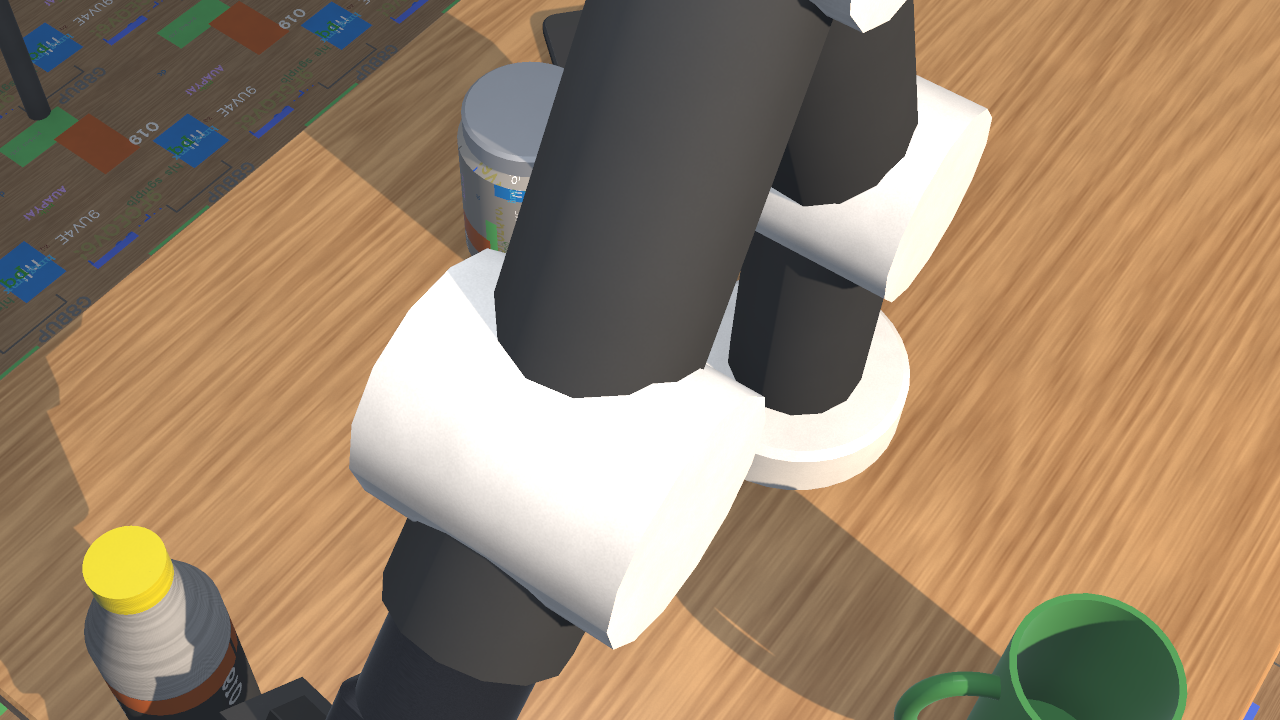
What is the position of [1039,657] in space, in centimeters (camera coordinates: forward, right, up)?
(67.9, 17.5, -13.0)

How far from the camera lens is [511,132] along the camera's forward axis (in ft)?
2.54

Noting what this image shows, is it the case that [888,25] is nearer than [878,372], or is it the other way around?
[888,25]

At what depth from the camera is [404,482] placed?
18.46 inches

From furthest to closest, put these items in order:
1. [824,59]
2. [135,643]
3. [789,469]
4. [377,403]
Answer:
[789,469] → [135,643] → [824,59] → [377,403]

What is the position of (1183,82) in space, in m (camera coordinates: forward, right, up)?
(0.960, 0.337, 0.172)

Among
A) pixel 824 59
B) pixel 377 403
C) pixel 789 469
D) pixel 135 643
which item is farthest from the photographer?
pixel 789 469

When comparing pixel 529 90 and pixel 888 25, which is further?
pixel 529 90

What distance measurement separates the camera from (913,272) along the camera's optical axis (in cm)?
67.2

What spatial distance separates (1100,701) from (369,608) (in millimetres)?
338

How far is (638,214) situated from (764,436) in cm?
34.4

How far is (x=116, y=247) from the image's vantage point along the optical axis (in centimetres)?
178.9

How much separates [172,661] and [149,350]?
0.879 ft

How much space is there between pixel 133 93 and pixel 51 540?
129.7 centimetres

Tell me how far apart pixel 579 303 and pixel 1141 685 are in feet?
1.14

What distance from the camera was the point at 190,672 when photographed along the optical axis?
0.60 m

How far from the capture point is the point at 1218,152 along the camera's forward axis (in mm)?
927

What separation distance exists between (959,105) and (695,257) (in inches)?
9.15

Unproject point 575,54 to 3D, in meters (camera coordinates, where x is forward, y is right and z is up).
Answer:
(0.439, -0.018, 0.086)

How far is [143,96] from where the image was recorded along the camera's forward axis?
1.93 metres

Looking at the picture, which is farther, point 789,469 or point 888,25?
point 789,469

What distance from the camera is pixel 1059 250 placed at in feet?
2.88

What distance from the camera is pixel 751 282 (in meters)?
0.71
